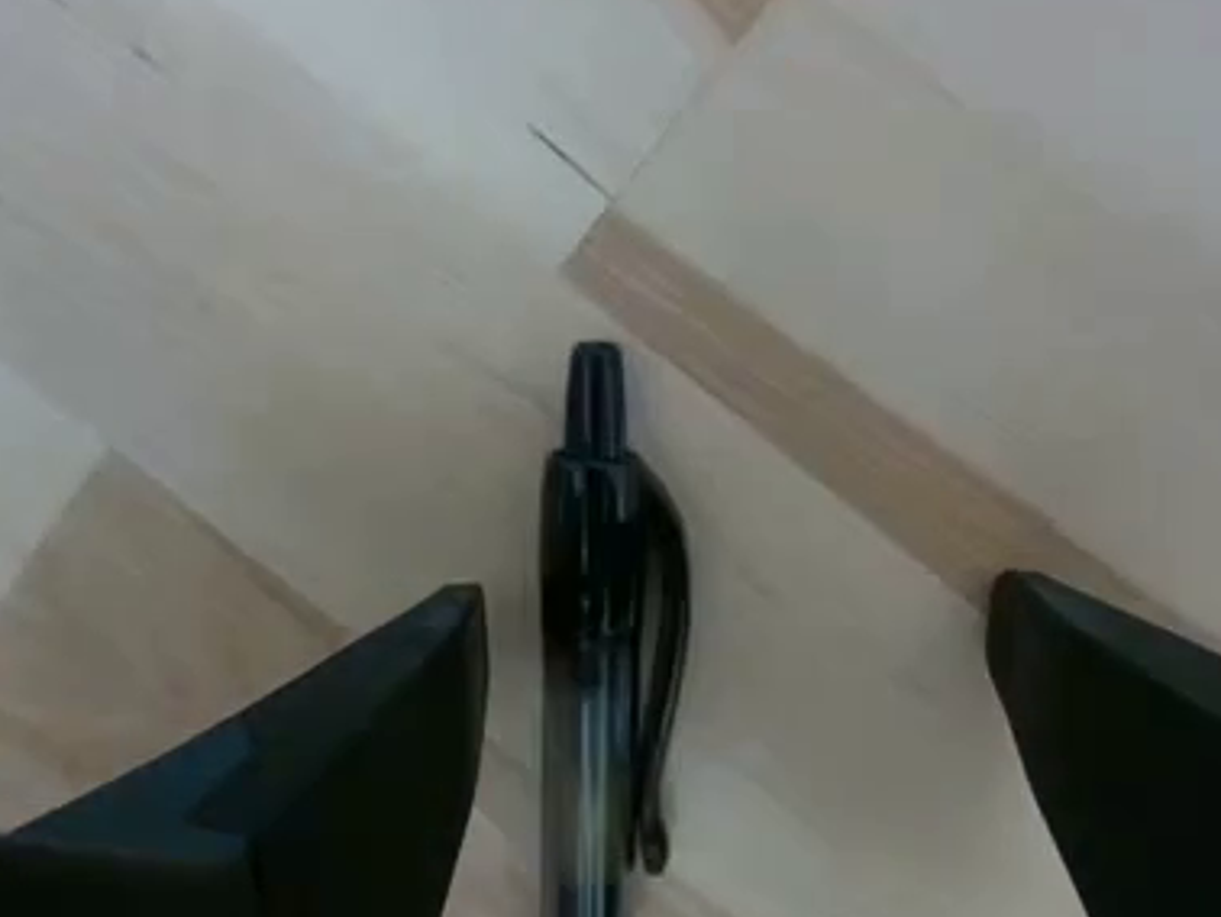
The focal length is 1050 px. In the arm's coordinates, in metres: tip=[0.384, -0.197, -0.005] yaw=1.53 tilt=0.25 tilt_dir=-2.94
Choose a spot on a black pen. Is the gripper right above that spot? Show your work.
Black pen: at (605, 663)
Going straight down, the gripper lands at: (737, 628)
Gap right in the picture: about -0.013 m
Gap up in the picture: about -0.002 m
Picture right, in the arm's axes = (cos(yaw), sin(yaw)) = (cos(1.53), sin(1.53)) = (0.041, 0.999)
Picture up, in the arm's axes = (-sin(yaw), cos(yaw)) = (-0.999, 0.041)
Move = gap right * picture right + gap up * picture up = -0.013 * (0.041, 0.999) + (-0.002) * (-0.999, 0.041) = (0.001, -0.013) m
Goal = tip + move = (0.384, -0.197) + (0.001, -0.013) = (0.385, -0.210) m
Length of the move = sqrt(0.001^2 + (-0.013)^2) = 0.013 m
Lined up (within 0.02 m)? 0.013 < 0.02, so yes
